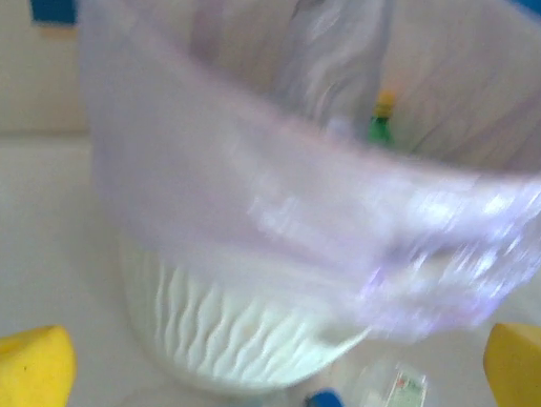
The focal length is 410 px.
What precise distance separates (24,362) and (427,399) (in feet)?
1.335

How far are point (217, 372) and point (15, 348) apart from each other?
0.780 feet

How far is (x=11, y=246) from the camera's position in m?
0.386

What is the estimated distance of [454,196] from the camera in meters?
0.130

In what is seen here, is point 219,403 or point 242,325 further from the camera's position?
point 219,403

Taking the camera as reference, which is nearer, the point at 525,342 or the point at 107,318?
the point at 525,342

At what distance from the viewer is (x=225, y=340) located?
25.0cm

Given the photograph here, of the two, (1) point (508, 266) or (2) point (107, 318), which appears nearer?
(1) point (508, 266)

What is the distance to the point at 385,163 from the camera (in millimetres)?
121

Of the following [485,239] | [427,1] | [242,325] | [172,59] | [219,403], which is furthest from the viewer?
[219,403]

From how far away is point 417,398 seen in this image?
0.333 m

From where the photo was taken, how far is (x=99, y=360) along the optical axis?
0.343m

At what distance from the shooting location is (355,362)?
40.3cm

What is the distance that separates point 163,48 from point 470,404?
437mm

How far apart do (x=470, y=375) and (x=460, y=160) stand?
26.1 cm

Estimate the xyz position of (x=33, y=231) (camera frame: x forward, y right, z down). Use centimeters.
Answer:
(40.1, -23.2, 2.8)

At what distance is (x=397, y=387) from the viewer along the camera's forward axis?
0.334 m

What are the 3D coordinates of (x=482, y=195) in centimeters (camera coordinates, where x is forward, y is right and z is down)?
(13.3, 6.9, -0.3)

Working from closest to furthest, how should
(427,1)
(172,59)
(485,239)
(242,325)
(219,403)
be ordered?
(172,59) < (485,239) < (242,325) < (427,1) < (219,403)

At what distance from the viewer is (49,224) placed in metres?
0.411

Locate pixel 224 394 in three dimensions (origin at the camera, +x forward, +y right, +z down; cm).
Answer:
(34.0, -3.8, 15.6)

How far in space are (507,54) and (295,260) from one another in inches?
8.54

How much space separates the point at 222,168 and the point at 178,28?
174 millimetres
